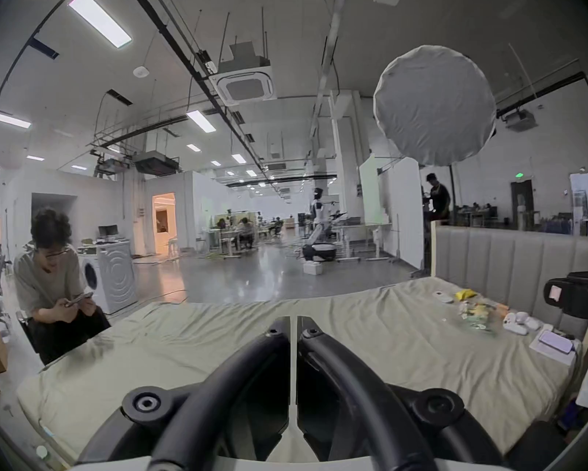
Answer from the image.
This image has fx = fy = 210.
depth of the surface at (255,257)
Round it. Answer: 5.6 m
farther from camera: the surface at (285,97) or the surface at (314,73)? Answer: the surface at (285,97)
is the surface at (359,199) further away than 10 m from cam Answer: no
